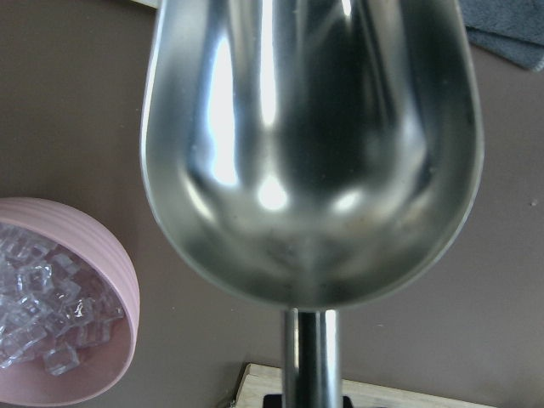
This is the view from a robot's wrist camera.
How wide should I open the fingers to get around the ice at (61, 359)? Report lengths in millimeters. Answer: I'd estimate 31 mm.
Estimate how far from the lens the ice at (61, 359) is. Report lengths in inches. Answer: The ice at (61, 359) sits about 14.7 in away.
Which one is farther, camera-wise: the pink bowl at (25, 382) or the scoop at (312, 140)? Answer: Probably the pink bowl.
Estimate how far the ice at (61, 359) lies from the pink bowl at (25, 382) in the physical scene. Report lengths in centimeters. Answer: 3.9 cm
